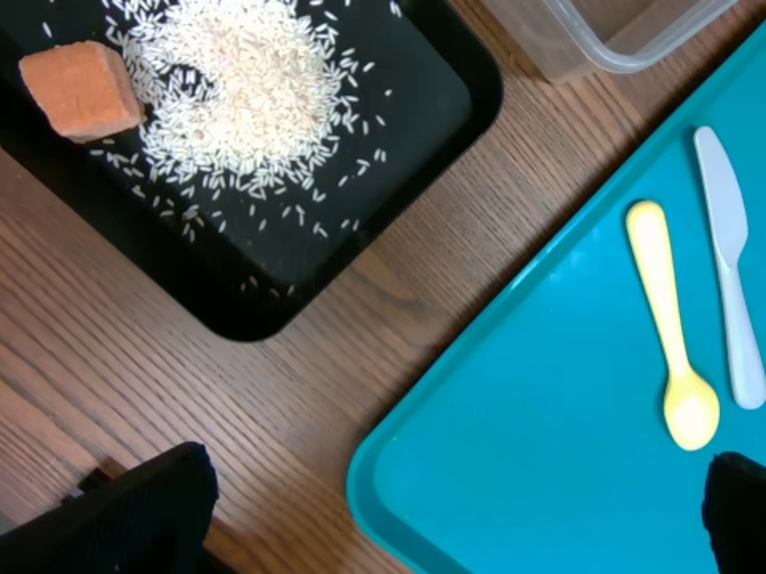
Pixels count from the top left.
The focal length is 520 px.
I need the distance between the fingertips and the orange cube. Give it in inches. Return JSON. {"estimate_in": 10}
I need the distance between the fingertips and the knife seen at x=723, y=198. Give it in inches. Return JSON. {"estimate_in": 10}
I need the distance between the fingertips and the black tray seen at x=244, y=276. Give it in inches. Return JSON. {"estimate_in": 9}
